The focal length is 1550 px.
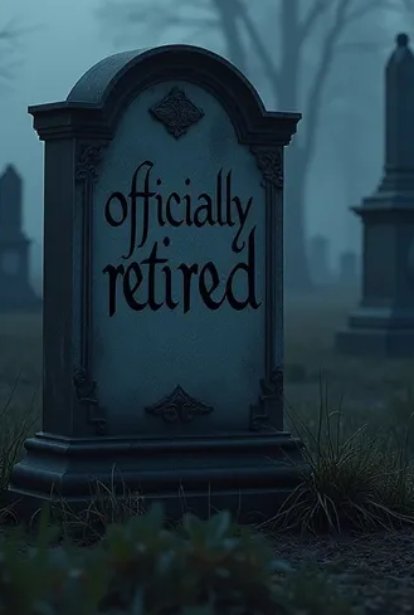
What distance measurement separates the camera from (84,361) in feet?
18.7

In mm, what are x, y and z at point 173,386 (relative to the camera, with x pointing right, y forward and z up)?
(-129, 5903, -301)

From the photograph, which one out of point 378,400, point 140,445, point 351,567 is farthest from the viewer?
point 378,400

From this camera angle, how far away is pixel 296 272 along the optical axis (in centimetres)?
4232

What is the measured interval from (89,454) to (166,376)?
473 mm

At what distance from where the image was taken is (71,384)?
18.6 ft

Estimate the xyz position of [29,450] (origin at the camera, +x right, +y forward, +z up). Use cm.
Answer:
(-66, 581, -53)

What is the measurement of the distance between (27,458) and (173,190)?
1146 mm

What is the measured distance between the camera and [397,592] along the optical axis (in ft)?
13.9

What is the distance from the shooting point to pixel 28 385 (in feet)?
39.5

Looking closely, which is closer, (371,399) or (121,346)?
(121,346)

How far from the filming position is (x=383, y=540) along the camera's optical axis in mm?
5384

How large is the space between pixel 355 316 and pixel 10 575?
1405 cm

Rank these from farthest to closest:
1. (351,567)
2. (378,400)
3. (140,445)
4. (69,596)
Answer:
(378,400)
(140,445)
(351,567)
(69,596)

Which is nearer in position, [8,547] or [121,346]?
[8,547]

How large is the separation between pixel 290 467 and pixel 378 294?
11754mm

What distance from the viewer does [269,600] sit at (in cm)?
384

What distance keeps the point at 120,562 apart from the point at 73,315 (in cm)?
203

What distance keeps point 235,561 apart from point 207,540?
0.09 m

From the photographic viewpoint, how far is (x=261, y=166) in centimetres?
605

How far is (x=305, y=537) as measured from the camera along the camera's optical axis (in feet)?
18.0

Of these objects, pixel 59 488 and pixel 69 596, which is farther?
pixel 59 488

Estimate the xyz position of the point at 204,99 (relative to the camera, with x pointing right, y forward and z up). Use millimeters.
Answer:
(-10, 5960, 798)
